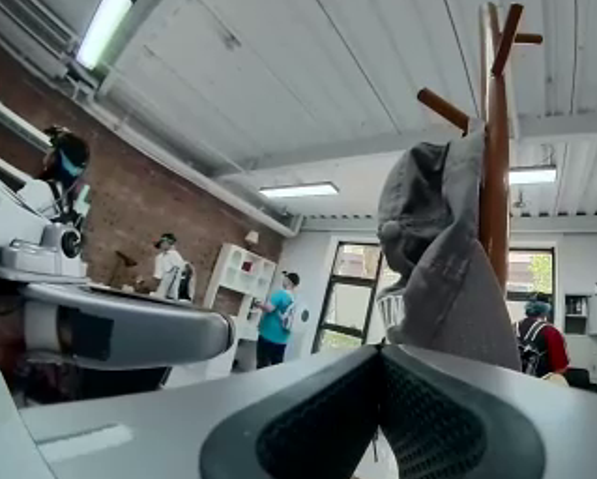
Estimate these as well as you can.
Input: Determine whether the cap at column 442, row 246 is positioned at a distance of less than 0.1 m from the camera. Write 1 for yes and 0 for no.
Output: 0
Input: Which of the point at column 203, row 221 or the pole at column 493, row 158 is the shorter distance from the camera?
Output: The pole at column 493, row 158 is closer.
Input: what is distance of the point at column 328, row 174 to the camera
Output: The point at column 328, row 174 sits about 3.52 m away.
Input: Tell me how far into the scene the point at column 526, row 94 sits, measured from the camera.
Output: Roughly 1.42 m.
